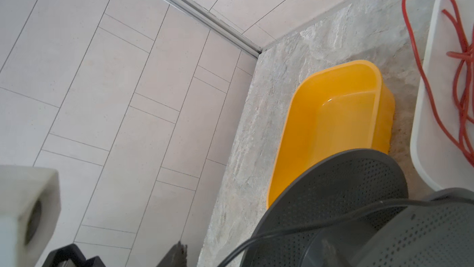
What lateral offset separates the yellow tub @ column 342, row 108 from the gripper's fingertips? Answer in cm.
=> Right: 15.6 cm
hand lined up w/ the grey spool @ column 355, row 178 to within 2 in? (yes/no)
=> No
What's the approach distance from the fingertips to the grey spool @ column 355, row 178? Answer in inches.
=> Approx. 3.7 in
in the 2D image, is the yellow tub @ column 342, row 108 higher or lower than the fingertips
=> Higher
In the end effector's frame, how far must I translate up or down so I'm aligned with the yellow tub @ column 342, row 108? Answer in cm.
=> Down: 6.0 cm
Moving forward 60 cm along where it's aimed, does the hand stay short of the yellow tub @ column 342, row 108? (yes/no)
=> No
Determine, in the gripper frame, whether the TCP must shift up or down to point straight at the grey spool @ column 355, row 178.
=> Down
